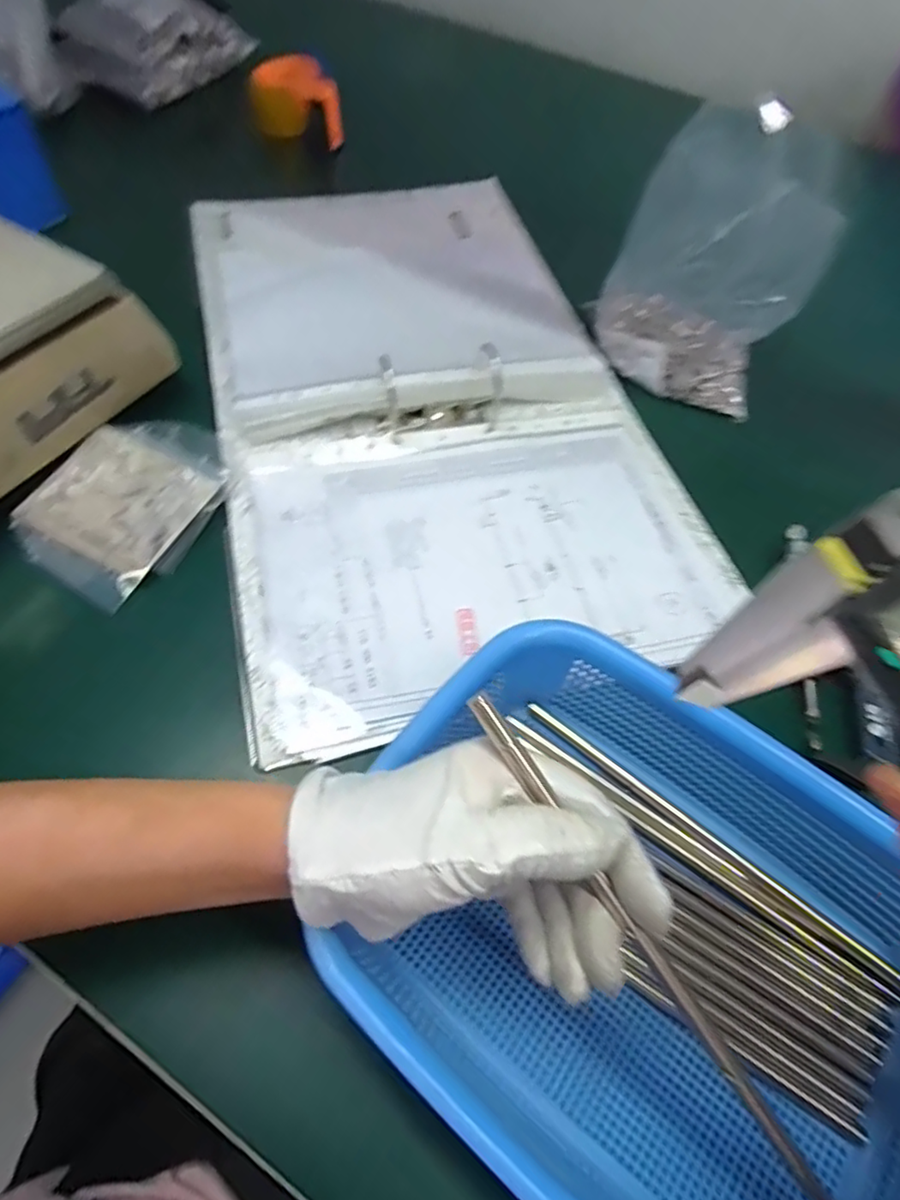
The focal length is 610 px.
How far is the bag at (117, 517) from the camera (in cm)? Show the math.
Opposite edges: (57, 579), (210, 432)
Physical size ≈ 15.6 cm
Size in pixels = √((210 - 57)² + (579 - 432)²) = 212 px
Depth = focal length · physical size / size in pixels = 610 · 15.6 / 212 = 44.9 cm
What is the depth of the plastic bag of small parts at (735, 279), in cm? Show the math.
Opposite edges: (793, 115), (641, 388)
Physical size ≈ 25.6 cm
Size in pixels = √((793 - 641)² + (388 - 115)²) = 312 px
Depth = focal length · physical size / size in pixels = 610 · 25.6 / 312 = 50.1 cm
